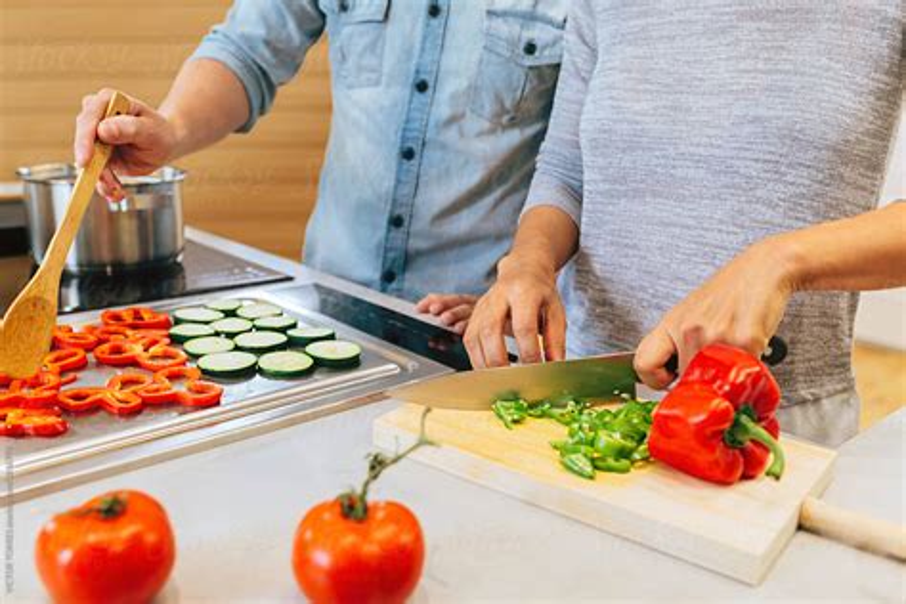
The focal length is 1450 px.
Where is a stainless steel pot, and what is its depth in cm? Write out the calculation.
Location: (106, 220)
Opposite edges: (25, 209), (182, 230)
Size in pixels = √((182 − 25)² + (230 − 209)²) = 158 px
Real size ≈ 17.0 cm
Distance from the camera = focal length × real size / size in pixels = 1450 × 17.0 / 158 = 156.0 cm
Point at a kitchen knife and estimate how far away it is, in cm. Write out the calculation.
Location: (543, 383)
Opposite edges: (390, 394), (784, 352)
Size in pixels = √((784 − 390)² + (394 − 352)²) = 396 px
Real size ≈ 32.3 cm
Distance from the camera = focal length × real size / size in pixels = 1450 × 32.3 / 396 = 118.3 cm
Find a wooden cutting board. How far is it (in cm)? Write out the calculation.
Location: (624, 497)
Opposite edges: (375, 432), (796, 524)
Size in pixels = √((796 − 375)² + (524 − 432)²) = 431 px
Real size ≈ 31.0 cm
Distance from the camera = focal length × real size / size in pixels = 1450 × 31.0 / 431 = 104.3 cm
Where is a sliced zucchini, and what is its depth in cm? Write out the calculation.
Location: (228, 364)
Opposite edges: (199, 366), (257, 364)
Size in pixels = √((257 − 199)² + (366 − 364)²) = 58 px
Real size ≈ 4.9 cm
Distance from the camera = focal length × real size / size in pixels = 1450 × 4.9 / 58 = 122.5 cm
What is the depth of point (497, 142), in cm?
160.8
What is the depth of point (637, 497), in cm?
104.3
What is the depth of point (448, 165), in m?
1.621
